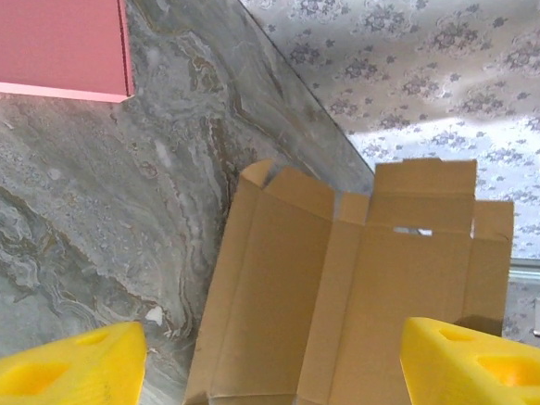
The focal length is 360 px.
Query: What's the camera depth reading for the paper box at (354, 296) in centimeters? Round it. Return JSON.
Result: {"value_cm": 50}
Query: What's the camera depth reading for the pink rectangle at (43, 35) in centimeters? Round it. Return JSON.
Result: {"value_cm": 31}
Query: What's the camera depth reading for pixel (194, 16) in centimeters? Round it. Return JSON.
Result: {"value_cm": 45}
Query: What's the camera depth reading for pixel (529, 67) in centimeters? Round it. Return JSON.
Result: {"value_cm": 43}
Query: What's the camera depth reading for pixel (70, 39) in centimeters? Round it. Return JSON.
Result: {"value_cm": 32}
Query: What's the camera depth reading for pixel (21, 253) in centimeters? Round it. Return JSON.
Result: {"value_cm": 31}
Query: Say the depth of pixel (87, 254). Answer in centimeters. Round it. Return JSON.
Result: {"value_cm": 35}
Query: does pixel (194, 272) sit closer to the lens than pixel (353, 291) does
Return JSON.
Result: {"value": true}
